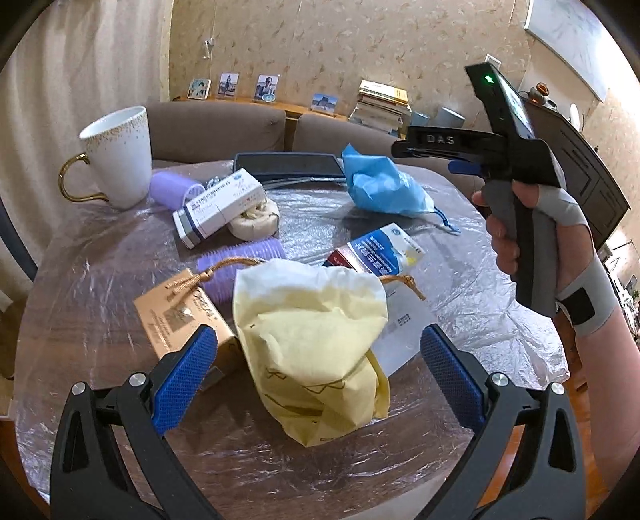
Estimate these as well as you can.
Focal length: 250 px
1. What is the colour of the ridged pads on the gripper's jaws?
Dark blue
2. From the camera, how far is the brown box at (180, 316) (m)?
0.121 meters
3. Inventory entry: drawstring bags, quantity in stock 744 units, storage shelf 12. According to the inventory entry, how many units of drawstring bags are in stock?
The inventory entry states that 744 units are in stock.
4. What's the distance from my viewpoint to the blue-and-red medicine box at (380, 252) (m)?
0.204 meters
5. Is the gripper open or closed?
The gripper is open.
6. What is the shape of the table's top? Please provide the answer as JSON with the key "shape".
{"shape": "round"}
7. farther from camera: the crumpled beige wad at (254, 222) than the yellow drawstring bag at (316, 352)? Reply YES or NO.
YES
8. What distance is the plastic-covered round table at (480, 304) from the camera at (m)?
0.235 meters
